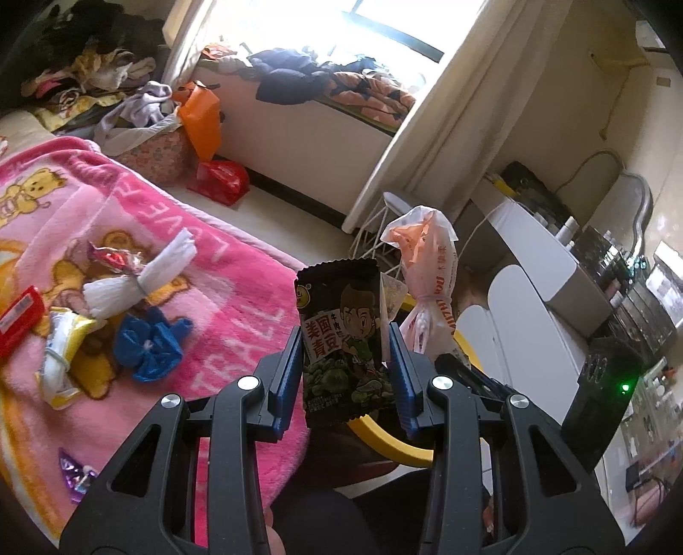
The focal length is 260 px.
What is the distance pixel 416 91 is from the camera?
1.164 metres

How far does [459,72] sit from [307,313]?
1309 mm

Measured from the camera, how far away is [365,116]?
120.8 cm

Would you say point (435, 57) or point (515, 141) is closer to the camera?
point (515, 141)

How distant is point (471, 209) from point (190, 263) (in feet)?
4.505

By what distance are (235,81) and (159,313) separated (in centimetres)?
158.5

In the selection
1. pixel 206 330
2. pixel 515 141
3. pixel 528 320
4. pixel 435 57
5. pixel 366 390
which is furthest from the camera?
pixel 435 57

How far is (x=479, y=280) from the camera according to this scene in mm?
1214

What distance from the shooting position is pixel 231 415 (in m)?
0.061

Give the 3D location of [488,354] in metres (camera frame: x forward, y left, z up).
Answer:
(0.654, -0.427, -0.240)

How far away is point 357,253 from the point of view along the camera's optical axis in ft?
4.470

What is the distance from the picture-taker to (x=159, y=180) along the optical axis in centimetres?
109.7

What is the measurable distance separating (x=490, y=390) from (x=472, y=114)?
1329 mm

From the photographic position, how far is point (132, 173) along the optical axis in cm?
33.2

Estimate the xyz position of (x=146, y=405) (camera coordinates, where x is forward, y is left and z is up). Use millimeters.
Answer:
(157, 168, -115)

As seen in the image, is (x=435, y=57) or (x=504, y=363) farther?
(x=435, y=57)

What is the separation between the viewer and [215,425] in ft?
0.187

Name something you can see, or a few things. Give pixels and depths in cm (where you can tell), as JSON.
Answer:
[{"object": "pink blanket", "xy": [239, 299], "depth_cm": 30.1}, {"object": "black snack packet", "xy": [342, 337], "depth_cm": 11.0}, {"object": "red packet", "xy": [19, 320]}, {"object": "yellow-white packet", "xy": [64, 359]}, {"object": "blue wrapper", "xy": [152, 346], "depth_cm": 18.6}]
